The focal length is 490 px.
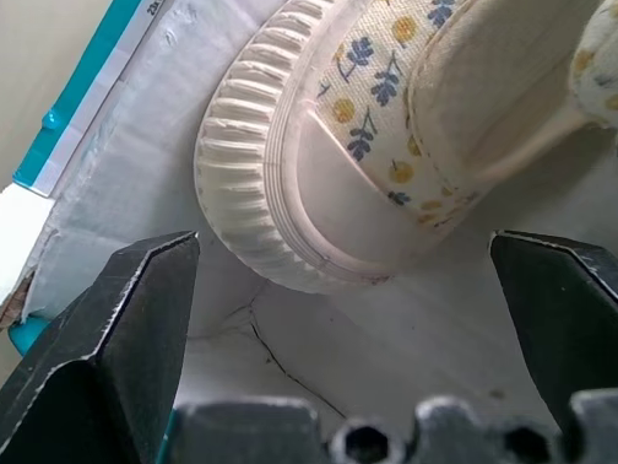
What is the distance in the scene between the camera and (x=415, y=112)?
0.11 metres

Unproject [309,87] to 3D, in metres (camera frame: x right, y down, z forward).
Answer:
(0.000, -0.033, 0.109)

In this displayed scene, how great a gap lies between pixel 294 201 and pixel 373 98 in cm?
2.9

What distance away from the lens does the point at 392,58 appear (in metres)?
0.10

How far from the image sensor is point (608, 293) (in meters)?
0.07

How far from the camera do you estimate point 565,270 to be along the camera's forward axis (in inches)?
2.99

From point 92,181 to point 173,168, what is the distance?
0.02 metres

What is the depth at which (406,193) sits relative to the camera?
0.12 meters

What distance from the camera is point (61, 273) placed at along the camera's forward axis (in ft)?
0.40

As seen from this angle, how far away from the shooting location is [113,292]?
0.07 m

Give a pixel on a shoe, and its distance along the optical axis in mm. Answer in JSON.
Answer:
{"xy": [416, 154], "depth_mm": 111}

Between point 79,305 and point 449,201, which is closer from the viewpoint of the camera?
point 79,305

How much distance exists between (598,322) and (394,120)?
5.9 centimetres

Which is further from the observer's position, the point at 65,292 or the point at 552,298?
the point at 65,292

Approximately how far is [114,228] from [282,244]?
1.82 inches

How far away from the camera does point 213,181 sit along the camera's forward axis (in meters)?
0.11

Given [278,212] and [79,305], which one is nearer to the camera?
[79,305]

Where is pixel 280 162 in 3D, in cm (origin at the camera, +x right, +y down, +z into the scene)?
(-0.7, -1.6, 11.0)
